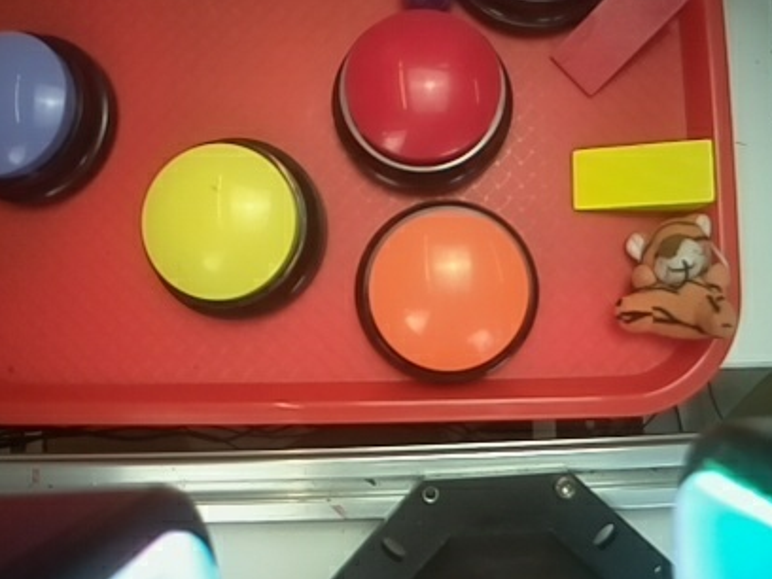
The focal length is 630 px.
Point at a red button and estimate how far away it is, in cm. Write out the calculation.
Pixel: (424, 95)
Endpoints: (339, 90), (506, 90)
Size in the image = 506 - 339 = 167 px
Physical size ≈ 7.9 cm
Depth = focal length × physical size / size in the image = 630 × 7.9 / 167 = 29.8 cm
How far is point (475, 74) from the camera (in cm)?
28.9
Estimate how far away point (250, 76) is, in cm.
31.9
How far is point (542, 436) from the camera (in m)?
0.32
